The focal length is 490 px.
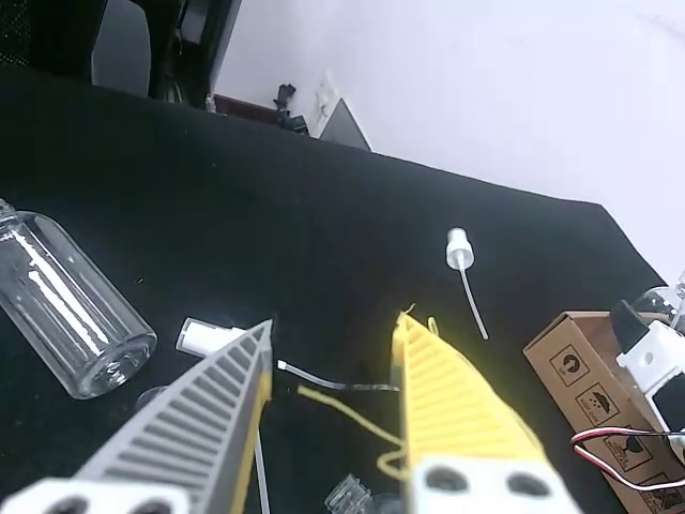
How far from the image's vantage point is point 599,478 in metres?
0.33

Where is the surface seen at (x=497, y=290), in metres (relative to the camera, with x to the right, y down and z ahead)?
(0.151, 0.036, 0.439)

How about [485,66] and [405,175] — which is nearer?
[405,175]

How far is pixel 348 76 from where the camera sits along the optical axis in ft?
4.84

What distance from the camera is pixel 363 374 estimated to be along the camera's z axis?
1.001 ft

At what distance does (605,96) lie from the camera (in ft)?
2.49

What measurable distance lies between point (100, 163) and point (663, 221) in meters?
0.70

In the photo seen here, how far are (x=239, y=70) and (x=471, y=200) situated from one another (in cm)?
145.8

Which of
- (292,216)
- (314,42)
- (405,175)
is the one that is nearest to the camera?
(292,216)

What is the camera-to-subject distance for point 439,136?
1086 millimetres

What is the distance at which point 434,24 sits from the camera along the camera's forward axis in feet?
3.73

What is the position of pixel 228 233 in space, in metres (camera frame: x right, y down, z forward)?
(-0.071, -0.012, 0.342)

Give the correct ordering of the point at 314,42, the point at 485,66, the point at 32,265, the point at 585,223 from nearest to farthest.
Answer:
the point at 32,265
the point at 585,223
the point at 485,66
the point at 314,42

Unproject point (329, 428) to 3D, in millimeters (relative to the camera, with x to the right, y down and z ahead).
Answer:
(0, 98, 268)

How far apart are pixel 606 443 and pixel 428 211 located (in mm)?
249

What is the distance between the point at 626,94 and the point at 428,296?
1.856 ft

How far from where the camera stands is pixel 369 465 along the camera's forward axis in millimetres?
263

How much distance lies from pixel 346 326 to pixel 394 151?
96.3cm

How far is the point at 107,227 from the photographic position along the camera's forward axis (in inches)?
11.86

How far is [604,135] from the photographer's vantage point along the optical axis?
75.4cm

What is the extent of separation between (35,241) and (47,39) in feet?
1.12

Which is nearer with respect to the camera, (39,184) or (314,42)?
(39,184)

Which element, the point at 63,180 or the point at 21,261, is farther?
the point at 63,180
